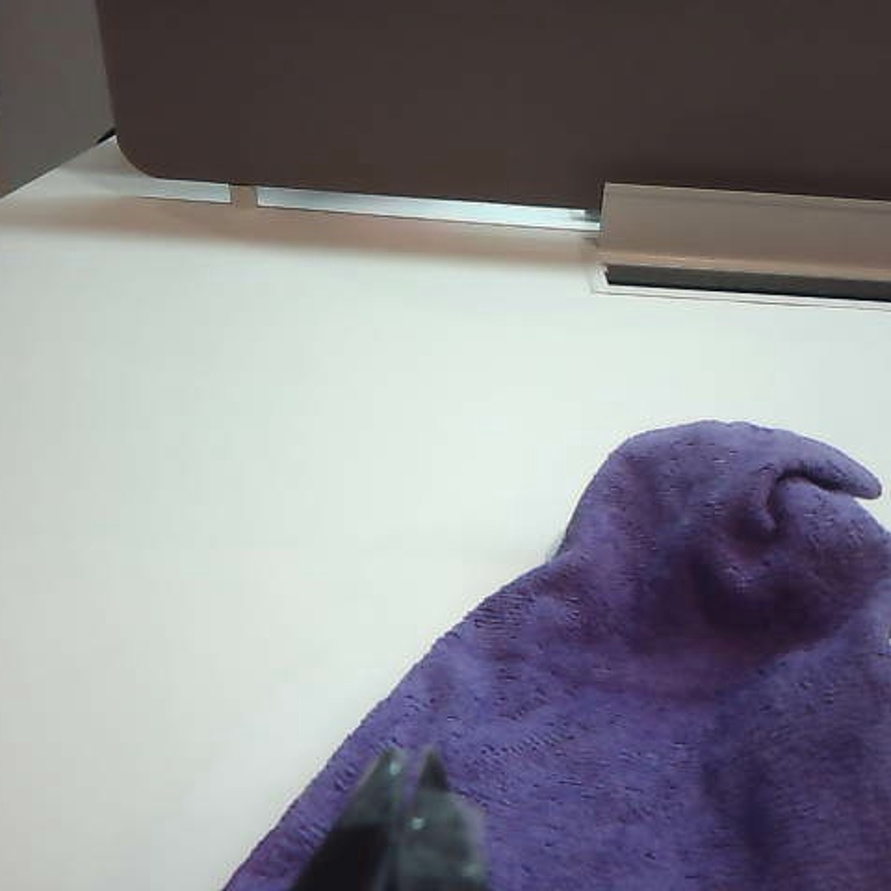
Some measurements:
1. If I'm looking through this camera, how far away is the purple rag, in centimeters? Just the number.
28.1
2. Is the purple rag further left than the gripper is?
no
